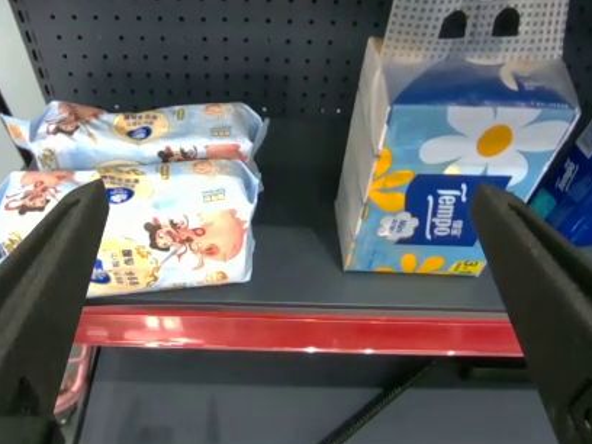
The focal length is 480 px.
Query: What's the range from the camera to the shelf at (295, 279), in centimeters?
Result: 47.7
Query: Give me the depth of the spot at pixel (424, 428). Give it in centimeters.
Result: 80.9
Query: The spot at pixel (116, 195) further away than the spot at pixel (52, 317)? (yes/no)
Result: Yes.
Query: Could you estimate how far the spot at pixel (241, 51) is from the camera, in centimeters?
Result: 57.0
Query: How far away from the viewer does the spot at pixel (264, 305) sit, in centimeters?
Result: 45.4
